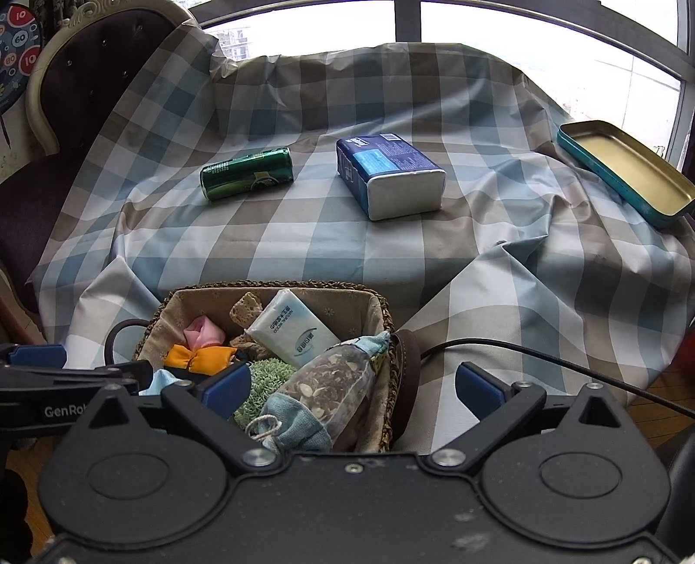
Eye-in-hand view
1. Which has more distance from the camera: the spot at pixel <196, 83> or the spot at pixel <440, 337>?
The spot at pixel <196, 83>.
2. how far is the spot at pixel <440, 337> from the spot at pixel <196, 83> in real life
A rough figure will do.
About 786 millimeters.
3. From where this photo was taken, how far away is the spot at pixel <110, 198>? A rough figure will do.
About 539 millimeters.
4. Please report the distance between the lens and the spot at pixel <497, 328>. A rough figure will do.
About 239 millimeters.
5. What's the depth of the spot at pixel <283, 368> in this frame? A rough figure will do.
About 251 millimeters.
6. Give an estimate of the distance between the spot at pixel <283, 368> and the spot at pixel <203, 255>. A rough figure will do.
About 203 millimeters.
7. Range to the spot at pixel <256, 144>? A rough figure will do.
About 662 millimeters.
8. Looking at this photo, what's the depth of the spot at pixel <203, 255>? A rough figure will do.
About 368 millimeters.
